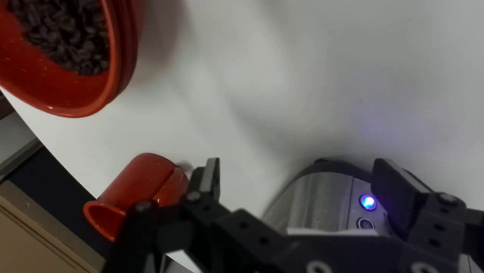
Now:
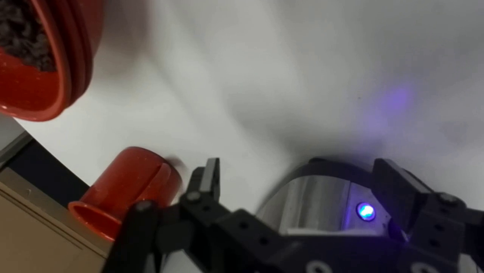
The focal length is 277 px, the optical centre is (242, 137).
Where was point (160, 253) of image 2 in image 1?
on the gripper
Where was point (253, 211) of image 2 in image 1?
[258, 217]
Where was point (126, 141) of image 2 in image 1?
[139, 148]
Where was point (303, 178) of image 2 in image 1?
[308, 178]
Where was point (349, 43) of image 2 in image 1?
[351, 54]
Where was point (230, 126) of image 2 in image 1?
[242, 130]
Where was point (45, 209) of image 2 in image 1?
[42, 224]
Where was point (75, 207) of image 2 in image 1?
[90, 208]
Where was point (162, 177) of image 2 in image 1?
[175, 181]
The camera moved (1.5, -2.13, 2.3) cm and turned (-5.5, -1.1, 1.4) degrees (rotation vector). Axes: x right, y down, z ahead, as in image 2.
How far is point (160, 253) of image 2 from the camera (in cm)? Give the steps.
Same point in image 1: it moves with the camera, so can't triangulate
Depth ≈ 10.7 cm
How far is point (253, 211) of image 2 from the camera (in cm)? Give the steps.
Same point in image 1: (258, 217)
Lens distortion: small
Corrected for the turn = (258, 217) rotated by (5.5, 1.1, -1.4) degrees = (265, 189)
Shift in y = 189 - 211 = -22 px
Pixels from centre = 189 - 137 = 52 px
Depth = (focal length × move down - pixels from centre × move ahead) / shift = (277 × (-2.13) - 52 × 2.3) / (-22) = (-590.01 - 119.6) / (-22) = -709.61 / (-22) = 32.3 cm
